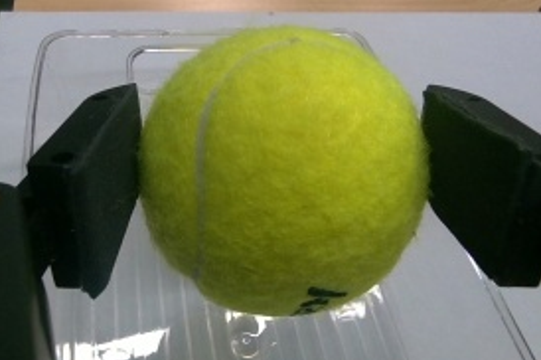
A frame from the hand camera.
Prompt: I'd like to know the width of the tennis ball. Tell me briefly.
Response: Maybe 6.5 cm.

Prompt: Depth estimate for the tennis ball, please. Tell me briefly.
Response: Around 8.1 cm.

